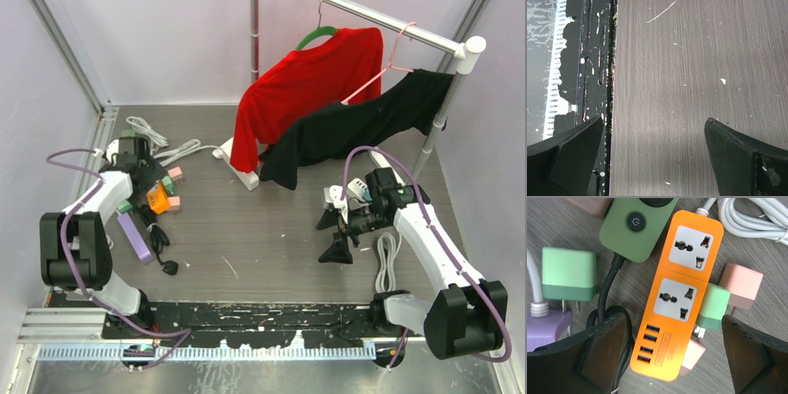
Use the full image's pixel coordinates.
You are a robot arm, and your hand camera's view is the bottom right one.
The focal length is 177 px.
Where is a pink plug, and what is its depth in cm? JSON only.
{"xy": [741, 285], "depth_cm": 19.3}
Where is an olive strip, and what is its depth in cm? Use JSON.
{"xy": [640, 226], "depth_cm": 14.1}
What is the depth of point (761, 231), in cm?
19.7
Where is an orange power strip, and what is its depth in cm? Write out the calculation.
Pixel: (682, 275)
Edges: (651, 376), (700, 215)
Size in the image = √((700 − 651)² + (376 − 215)²) = 168 px
Actual size ≈ 15.5 cm
Distance = focal length × actual size ÷ size in the image = 177 × 15.5 ÷ 168 = 16.3 cm
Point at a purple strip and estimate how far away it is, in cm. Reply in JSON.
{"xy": [536, 333], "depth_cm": 14.2}
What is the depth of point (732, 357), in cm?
11.9
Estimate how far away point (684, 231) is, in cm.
15.0
